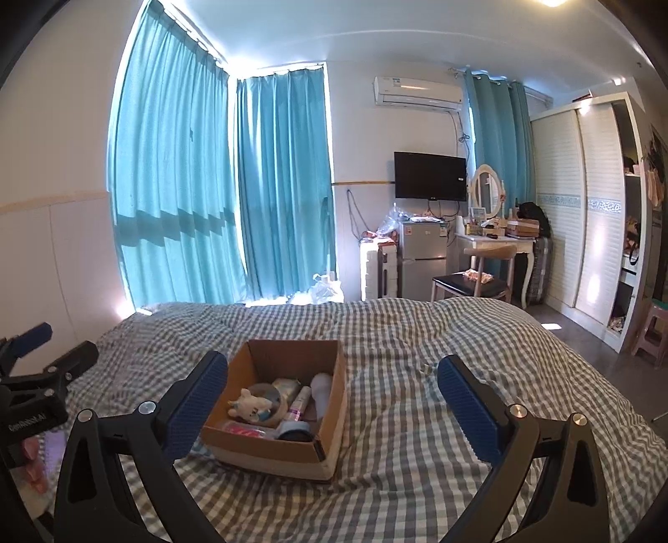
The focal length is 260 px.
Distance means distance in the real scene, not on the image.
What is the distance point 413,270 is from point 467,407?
205.8cm

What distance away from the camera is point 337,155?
218.7 cm

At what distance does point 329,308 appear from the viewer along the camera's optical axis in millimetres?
799

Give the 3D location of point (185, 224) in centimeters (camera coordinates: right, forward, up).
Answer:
(-95.4, 143.7, 35.6)

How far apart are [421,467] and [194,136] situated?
2042 millimetres

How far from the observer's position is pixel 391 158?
215.0 centimetres

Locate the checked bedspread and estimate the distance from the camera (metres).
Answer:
(397, 334), 0.607 metres

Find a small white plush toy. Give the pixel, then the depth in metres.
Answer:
(251, 404), 0.367 metres

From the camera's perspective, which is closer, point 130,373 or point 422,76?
point 130,373

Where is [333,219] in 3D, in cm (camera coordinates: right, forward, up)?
(-0.4, 238.6, 56.8)

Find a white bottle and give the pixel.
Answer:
[322, 393]

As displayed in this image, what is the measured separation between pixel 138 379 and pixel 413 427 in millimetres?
508

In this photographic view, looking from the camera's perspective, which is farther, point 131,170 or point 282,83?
point 282,83

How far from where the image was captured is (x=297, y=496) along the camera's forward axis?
0.816 ft

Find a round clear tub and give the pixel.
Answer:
[279,407]

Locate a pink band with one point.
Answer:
[298, 415]

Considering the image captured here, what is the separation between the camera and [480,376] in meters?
0.373

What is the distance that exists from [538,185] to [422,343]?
8.984ft

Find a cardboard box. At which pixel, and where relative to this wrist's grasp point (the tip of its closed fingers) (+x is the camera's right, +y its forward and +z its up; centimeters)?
(292,453), offset (-4.8, 11.3, -16.0)

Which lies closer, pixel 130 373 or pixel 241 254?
pixel 130 373

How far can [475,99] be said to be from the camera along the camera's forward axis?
1845mm

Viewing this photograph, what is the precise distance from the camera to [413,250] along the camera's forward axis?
2008 mm

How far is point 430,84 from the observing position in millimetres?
1780
